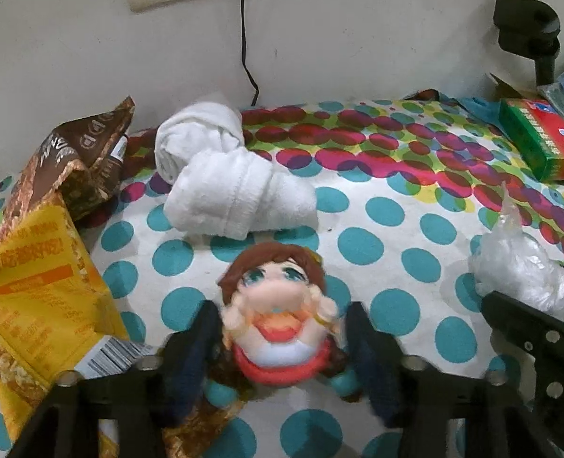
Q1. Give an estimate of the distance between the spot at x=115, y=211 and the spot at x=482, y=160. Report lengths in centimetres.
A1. about 29.7 centimeters

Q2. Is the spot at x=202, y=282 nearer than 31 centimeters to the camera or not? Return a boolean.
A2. true

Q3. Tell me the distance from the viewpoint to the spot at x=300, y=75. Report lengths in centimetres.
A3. about 24.6 centimeters

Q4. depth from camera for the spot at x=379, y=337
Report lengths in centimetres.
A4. about 8.8 centimeters

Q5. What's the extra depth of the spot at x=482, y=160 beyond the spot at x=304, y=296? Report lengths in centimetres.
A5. about 10.8 centimeters

